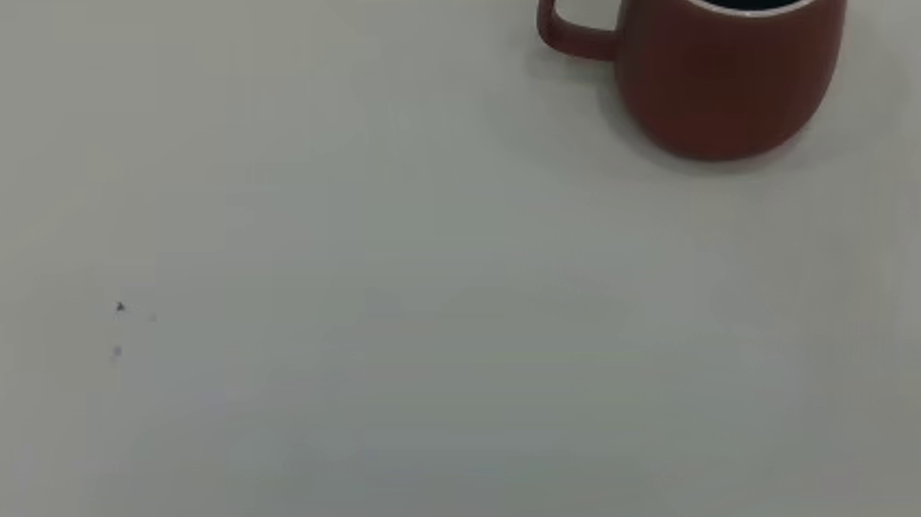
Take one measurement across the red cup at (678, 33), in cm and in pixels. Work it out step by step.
Real size ≈ 12.8 cm
Opposite edges: (539, 33), (841, 33)
Apparent size = 841 - 539 = 302 px
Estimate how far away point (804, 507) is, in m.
0.496
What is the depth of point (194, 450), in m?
0.509
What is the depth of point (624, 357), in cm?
52.3
